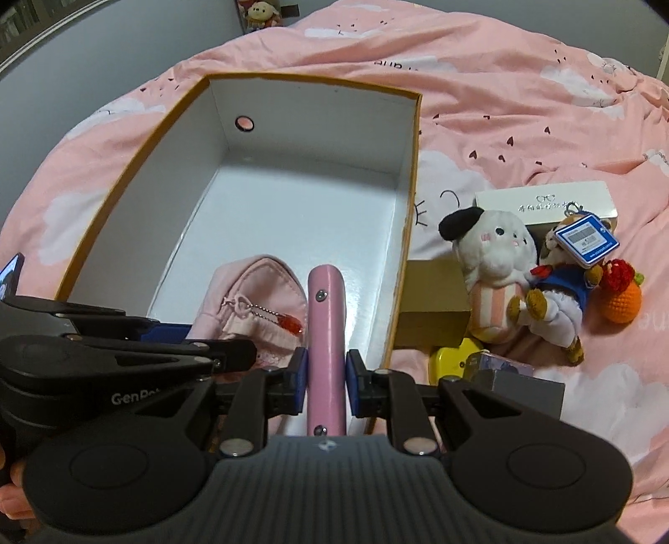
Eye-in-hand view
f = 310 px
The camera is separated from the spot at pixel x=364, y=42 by 44.9cm.
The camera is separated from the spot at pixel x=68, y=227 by 23.0cm.
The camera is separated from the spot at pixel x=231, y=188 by 33.3cm.
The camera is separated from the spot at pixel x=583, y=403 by 17.1cm.
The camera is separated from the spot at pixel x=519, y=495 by 3.8cm.
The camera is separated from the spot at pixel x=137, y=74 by 103.8cm.
